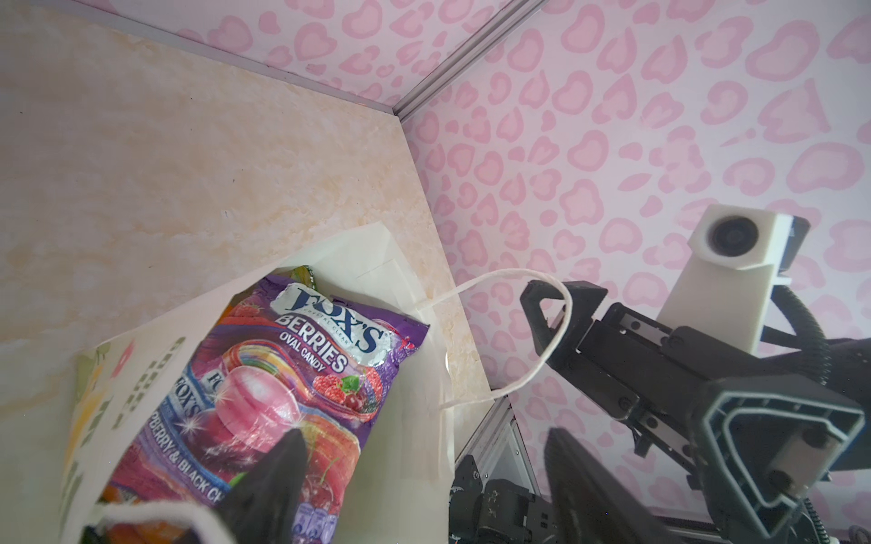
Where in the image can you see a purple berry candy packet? (292, 376)
